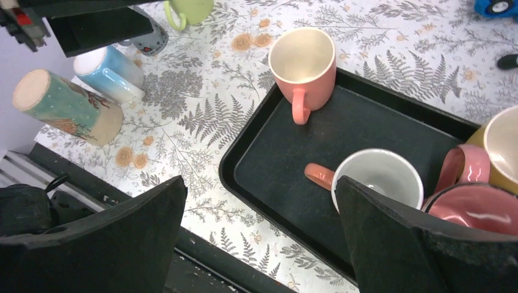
Which of the pink glazed mug at x=303, y=52 and the plain pink ceramic mug at x=468, y=202 has the smaller distance to the fingertips? Answer in a sentence.
Closest is the plain pink ceramic mug.
Are my finger tips less than 60 centimeters off from the shallow black plastic tray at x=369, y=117?
Yep
